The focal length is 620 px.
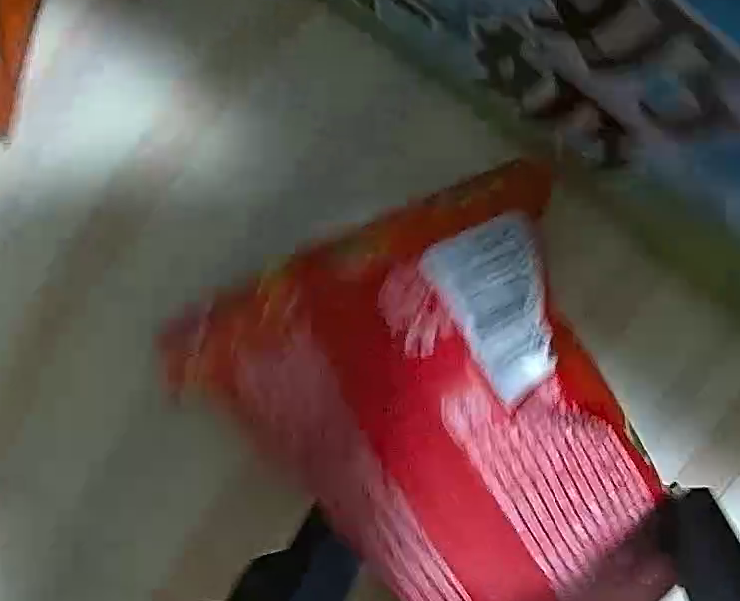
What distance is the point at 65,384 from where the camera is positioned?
11.4 centimetres

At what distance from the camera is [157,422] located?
0.112 meters

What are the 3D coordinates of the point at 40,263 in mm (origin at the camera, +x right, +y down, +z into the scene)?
(-70, -8, 115)

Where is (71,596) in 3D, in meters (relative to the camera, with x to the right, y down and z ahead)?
(-0.071, 0.062, 0.114)

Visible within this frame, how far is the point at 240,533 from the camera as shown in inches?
4.39

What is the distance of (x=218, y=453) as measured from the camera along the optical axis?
0.112 meters

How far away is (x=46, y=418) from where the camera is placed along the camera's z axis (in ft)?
0.376

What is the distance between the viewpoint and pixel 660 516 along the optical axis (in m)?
0.091

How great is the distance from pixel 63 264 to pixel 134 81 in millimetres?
39

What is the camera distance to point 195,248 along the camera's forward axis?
0.113 m

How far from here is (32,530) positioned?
0.114 meters

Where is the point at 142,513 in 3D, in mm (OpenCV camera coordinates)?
(-48, 41, 112)

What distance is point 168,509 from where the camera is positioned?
112 millimetres
